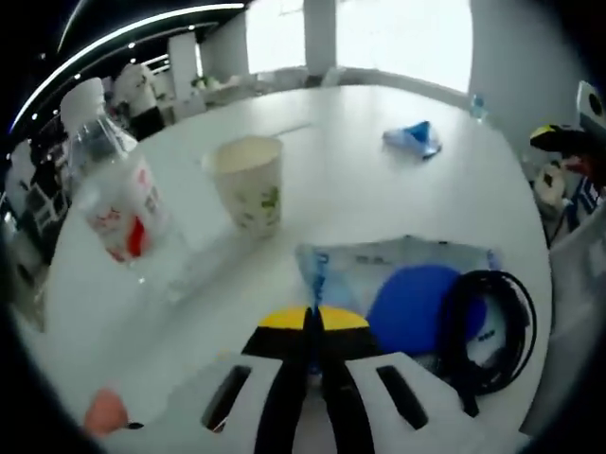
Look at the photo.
Ranking the spot at [379, 112] and the spot at [192, 302] by depth, the farther comes out as the spot at [379, 112].
Ranking the spot at [284, 297] and the spot at [235, 232] by depth, the farther comes out as the spot at [235, 232].
Ranking the spot at [408, 324] and the spot at [205, 258] by depth, the farther comes out as the spot at [205, 258].
